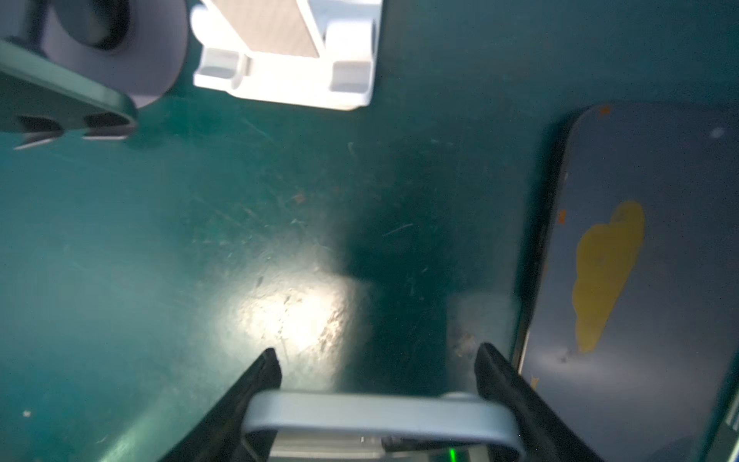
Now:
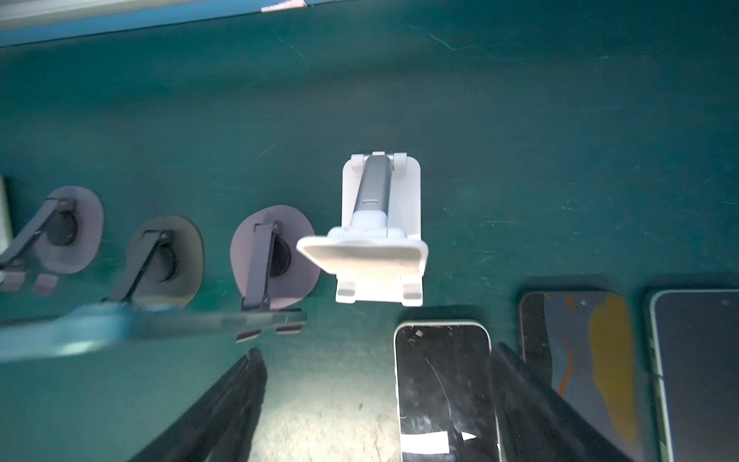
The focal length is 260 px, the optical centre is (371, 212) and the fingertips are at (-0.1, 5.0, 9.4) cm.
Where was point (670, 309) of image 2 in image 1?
out of view
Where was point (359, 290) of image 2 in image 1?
[250, 76]
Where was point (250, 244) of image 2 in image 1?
out of view
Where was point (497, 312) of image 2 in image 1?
[518, 148]
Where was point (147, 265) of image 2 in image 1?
out of view
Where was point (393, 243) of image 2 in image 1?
out of view
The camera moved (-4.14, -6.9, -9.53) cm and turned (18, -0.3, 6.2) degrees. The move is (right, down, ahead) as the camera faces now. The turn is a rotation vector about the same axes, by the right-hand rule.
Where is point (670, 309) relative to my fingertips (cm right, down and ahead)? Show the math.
In image 1: out of view, so can't triangulate
Estimated depth ≈ 17.9 cm
Right of the camera ≈ 20.6 cm
Down from the camera ≈ 6.3 cm
From the fingertips = (right, down, depth) - fingertips = (20.6, 6.3, 17.9) - (-0.1, 5.0, 9.4) = (20.7, 1.3, 8.5) cm
Between the fingers? no
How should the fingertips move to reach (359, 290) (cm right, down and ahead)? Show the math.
In image 1: (250, 76)
Lens distortion: small, but non-square pixels can throw off triangulation
Estimated depth ≈ 20.5 cm
Right of the camera ≈ -0.9 cm
Down from the camera ≈ 5.7 cm
From the fingertips = (right, down, depth) - fingertips = (-0.9, 5.7, 20.5) - (-0.1, 5.0, 9.4) = (-0.8, 0.7, 11.1) cm
Between the fingers? no
